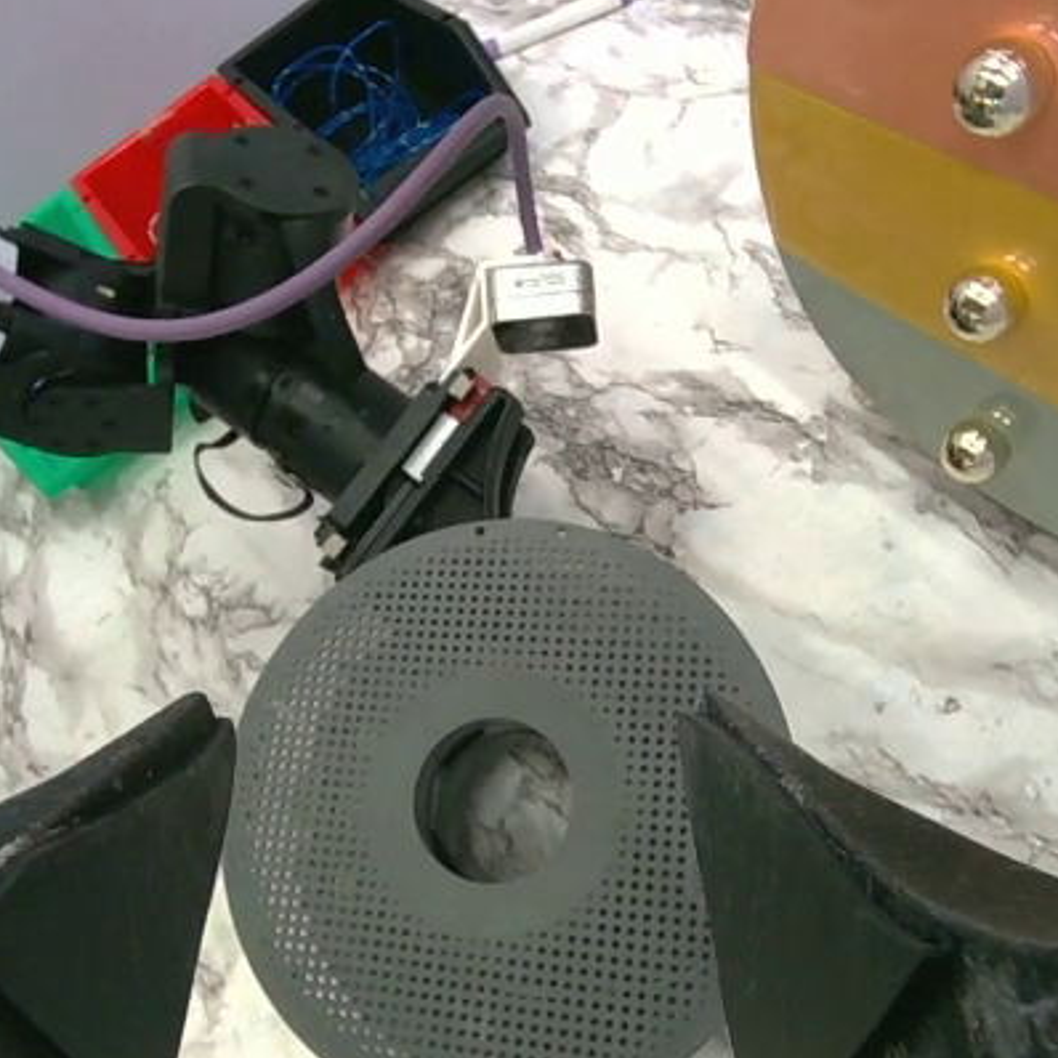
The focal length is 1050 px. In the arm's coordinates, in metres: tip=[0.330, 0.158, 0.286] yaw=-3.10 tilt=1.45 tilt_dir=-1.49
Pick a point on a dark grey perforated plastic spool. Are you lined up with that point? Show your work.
Dark grey perforated plastic spool: at (540, 998)
Spot straight below the gripper: (732, 1034)
Error right in the image ≈ -0.046 m
Error up in the image ≈ 0.001 m
Image right, in the arm's axes = (cos(yaw), sin(yaw)) = (cos(-3.10), sin(-3.10)) = (-0.999, -0.042)
Image up, in the arm's axes = (-sin(yaw), cos(yaw)) = (0.042, -0.999)
Move = error right * image right + error up * image up = -0.046 * (-0.999, -0.042) + 0.001 * (0.042, -0.999) = (0.046, 0.001) m
Goal = tip + move = (0.330, 0.158) + (0.046, 0.001) = (0.376, 0.159) m
Distance to move = sqrt(0.046^2 + 0.001^2) = 0.046 m
Lined up (within 0.02 m)? 0.046 >= 0.02, so no
